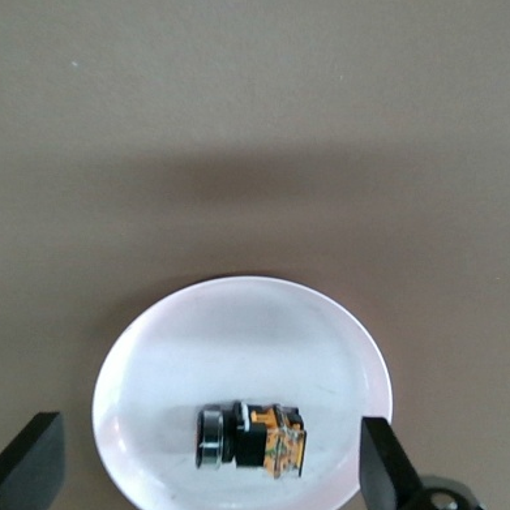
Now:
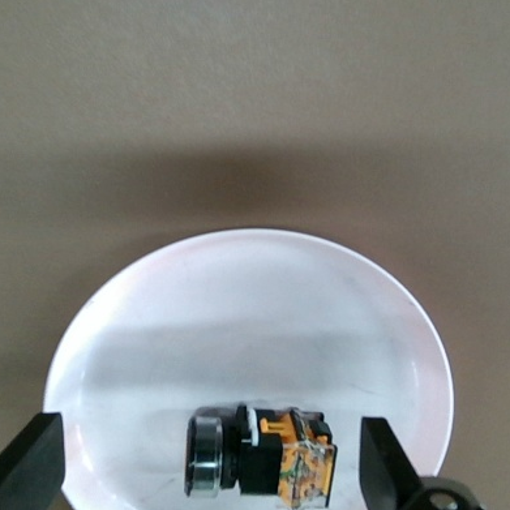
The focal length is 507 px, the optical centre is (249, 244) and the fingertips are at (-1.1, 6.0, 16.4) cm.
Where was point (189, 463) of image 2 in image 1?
[199, 444]
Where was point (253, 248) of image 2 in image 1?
[246, 288]
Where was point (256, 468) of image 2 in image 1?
[248, 448]
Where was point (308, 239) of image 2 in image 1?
[286, 283]
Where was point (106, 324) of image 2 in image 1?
[138, 343]
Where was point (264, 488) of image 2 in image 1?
[253, 462]
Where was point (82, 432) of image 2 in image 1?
[119, 422]
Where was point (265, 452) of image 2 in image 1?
[254, 436]
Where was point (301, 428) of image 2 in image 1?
[281, 418]
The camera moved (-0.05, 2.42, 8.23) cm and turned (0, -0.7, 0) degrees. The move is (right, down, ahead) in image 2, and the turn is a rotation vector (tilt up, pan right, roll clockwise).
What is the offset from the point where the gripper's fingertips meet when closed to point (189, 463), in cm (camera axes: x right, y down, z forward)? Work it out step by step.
Match in image 1: (199, 444)
Lens distortion: small
Corrected for the turn = (199, 444) rotated by (0, 0.7, 0) degrees = (205, 444)
Parallax in y = 444 - 463 = -19 px
Pixels from centre = 444 - 244 = 200 px
Depth = (focal length * move down - pixels from centre * move ahead) / parallax = (507 * 2.42 - 200 * 8.23) / (-19) = (1226.94 - 1646) / (-19) = -419.06 / (-19) = 22.1 cm
Right of the camera = (x - centre x) * depth / focal length = (189 - 249) * 22.1 / 507 = -2.6 cm
Down from the camera = (y - centre y) * depth / focal length = (463 - 244) * 22.1 / 507 = 9.5 cm
From the fingertips = (right, down, depth) - fingertips = (-2.6, 9.5, 22.1) - (-1.1, 6.0, 16.4) = (-1.5, 3.5, 5.7) cm
If I closed now, would that point be between the fingertips? no
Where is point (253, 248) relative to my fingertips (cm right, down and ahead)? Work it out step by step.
Match in image 1: (246, 288)
Lens distortion: small
Corrected for the turn = (246, 288) rotated by (0, 0.7, 0) degrees = (252, 288)
Parallax in y = 288 - 248 = 40 px
Pixels from centre = 288 - 244 = 44 px
Depth = (focal length * move down - pixels from centre * move ahead) / parallax = (507 * 2.42 - 44 * 8.23) / 40 = (1226.94 - 362.12) / 40 = 864.82 / 40 = 21.6 cm
Right of the camera = (x - centre x) * depth / focal length = (253 - 249) * 21.6 / 507 = 0.2 cm
Down from the camera = (y - centre y) * depth / focal length = (248 - 244) * 21.6 / 507 = 0.2 cm
From the fingertips = (right, down, depth) - fingertips = (0.2, 0.2, 21.6) - (-1.1, 6.0, 16.4) = (1.3, -5.8, 5.2) cm
If I closed now, would that point be between the fingertips? no
